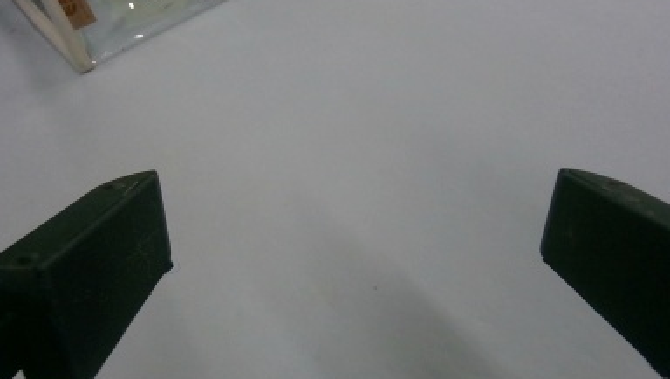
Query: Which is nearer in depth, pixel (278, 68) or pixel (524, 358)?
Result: Pixel (524, 358)
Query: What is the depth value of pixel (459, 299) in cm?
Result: 14.6 cm
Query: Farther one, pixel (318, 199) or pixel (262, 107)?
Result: Pixel (262, 107)
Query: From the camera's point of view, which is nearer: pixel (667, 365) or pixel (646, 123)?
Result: Pixel (667, 365)
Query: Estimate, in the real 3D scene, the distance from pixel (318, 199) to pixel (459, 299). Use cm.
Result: 7.6 cm
